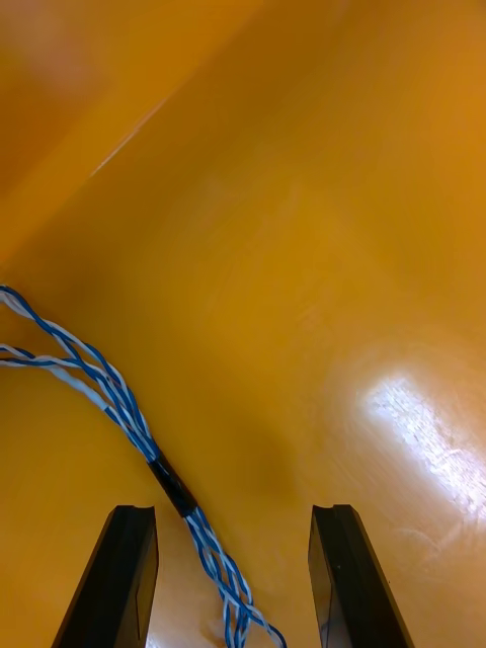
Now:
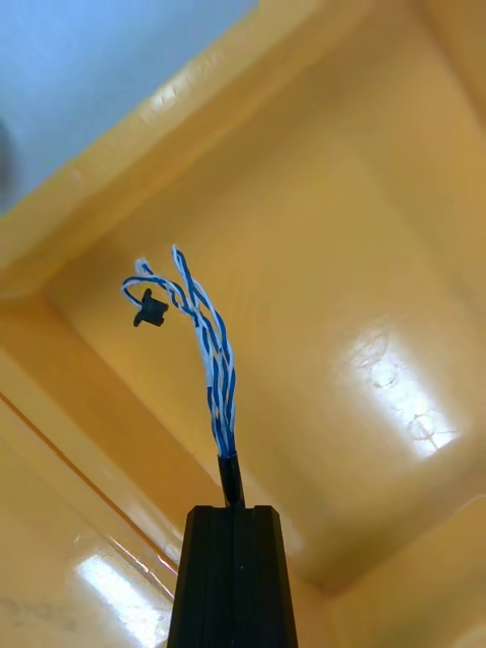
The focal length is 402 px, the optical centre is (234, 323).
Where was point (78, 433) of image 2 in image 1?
out of view
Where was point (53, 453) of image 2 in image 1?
out of view
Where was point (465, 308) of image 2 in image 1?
out of view
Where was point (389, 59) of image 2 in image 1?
[385, 29]
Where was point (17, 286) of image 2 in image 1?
out of view
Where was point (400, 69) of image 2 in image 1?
[409, 47]
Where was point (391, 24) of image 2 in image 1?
out of view
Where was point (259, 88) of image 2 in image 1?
[117, 104]
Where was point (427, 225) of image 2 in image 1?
out of view
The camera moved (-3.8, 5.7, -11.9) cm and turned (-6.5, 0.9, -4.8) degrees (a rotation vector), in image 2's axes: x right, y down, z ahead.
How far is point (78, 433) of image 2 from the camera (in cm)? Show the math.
In image 1: out of view, so can't triangulate
Estimated depth ≈ 18.8 cm
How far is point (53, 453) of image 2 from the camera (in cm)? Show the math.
In image 1: out of view, so can't triangulate
Estimated depth ≈ 18.7 cm
